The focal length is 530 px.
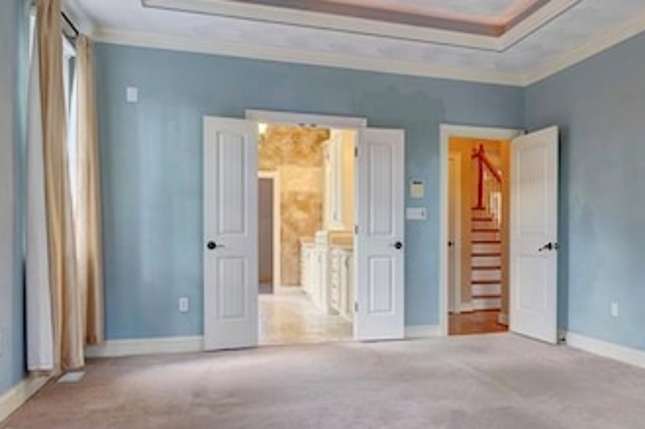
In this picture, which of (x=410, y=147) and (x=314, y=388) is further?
(x=410, y=147)

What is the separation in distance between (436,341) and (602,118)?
8.61 ft

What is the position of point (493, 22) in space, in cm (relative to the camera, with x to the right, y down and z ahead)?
(163, -180, 490)

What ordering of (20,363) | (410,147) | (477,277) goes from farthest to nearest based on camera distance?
(477,277), (410,147), (20,363)

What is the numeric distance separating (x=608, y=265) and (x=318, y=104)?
10.2 ft

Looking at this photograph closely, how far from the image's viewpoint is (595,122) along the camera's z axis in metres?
4.55

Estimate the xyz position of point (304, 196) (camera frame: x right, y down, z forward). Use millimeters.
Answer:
(-236, -306, 10240)

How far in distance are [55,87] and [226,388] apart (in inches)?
90.2

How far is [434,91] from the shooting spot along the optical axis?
554 cm

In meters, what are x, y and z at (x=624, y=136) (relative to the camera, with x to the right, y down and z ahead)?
(2.58, -0.67, 4.19)

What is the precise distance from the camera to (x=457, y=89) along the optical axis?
220 inches

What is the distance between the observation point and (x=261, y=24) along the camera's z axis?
4.68 meters

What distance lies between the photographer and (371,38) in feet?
15.8

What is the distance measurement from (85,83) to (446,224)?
345cm

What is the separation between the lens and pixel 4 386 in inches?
133

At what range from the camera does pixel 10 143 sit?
353cm

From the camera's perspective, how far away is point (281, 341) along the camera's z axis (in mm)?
5388

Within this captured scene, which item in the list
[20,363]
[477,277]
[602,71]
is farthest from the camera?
[477,277]

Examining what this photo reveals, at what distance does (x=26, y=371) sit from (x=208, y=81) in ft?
9.17

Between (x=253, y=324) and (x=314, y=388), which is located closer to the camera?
(x=314, y=388)

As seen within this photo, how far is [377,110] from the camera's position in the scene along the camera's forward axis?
5448 mm

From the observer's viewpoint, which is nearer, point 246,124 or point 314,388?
point 314,388

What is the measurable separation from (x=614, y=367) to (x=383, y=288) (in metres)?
2.27
